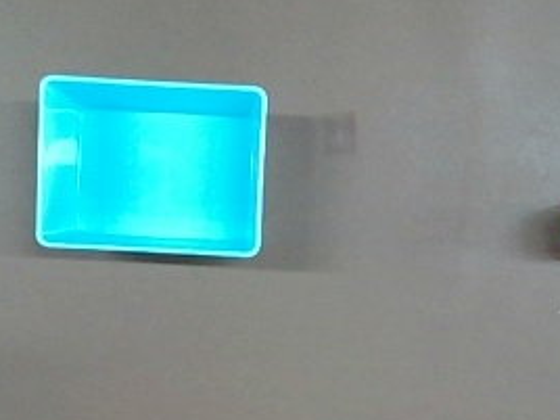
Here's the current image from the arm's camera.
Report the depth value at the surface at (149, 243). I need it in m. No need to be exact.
0.56 m

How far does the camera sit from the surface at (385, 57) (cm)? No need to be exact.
60 cm

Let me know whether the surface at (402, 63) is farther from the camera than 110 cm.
No

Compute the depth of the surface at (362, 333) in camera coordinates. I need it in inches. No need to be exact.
23 in

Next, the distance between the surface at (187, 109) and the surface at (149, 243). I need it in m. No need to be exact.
0.10 m

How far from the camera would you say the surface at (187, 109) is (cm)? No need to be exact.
58 cm

